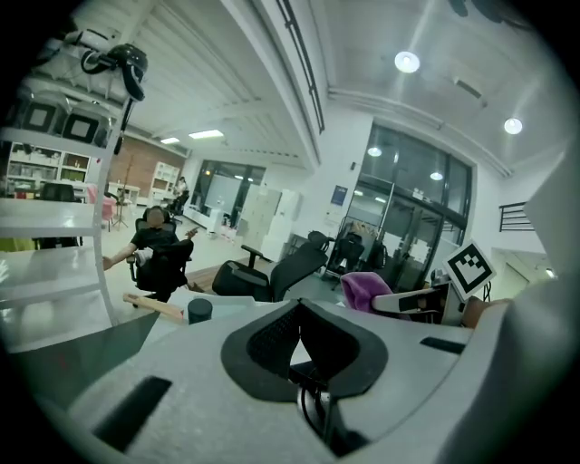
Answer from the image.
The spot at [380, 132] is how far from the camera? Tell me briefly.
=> About 3.03 m.
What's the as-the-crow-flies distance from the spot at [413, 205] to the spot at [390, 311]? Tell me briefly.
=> roughly 4.00 m
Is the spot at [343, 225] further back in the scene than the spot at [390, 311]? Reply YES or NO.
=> YES
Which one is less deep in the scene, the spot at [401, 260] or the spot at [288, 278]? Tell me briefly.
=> The spot at [288, 278], it seems.
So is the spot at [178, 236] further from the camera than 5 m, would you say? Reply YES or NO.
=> NO
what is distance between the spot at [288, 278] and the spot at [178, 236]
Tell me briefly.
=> Roughly 3.37 m.
